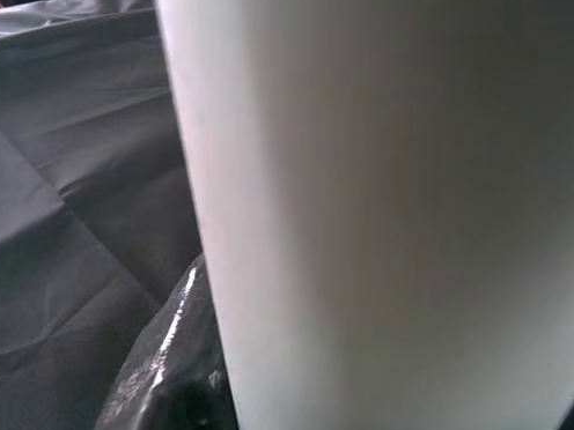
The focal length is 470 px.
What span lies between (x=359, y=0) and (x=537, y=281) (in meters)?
0.04

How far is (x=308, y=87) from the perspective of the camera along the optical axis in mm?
45

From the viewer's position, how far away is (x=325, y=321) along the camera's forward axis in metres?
0.06

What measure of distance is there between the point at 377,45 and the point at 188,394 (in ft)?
0.15

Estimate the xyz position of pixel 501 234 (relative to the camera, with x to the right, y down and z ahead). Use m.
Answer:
(0.023, 0.002, 0.049)

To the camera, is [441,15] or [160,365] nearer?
[441,15]

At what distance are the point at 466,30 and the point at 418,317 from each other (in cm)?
3.2

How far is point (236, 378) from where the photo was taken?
0.203 ft

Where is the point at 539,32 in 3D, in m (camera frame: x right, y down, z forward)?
(0.023, -0.016, 0.040)

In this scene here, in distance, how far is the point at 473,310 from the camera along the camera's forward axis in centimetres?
5.4

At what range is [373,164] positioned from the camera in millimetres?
47

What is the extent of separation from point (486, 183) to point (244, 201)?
0.03 meters

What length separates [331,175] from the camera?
4.8cm

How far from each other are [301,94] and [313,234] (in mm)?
15

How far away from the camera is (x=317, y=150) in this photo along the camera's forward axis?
47mm

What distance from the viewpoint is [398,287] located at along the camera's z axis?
5.3 cm

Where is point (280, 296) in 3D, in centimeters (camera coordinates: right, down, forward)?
(-0.1, 1.0, 5.7)

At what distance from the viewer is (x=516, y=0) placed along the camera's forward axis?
0.127 ft
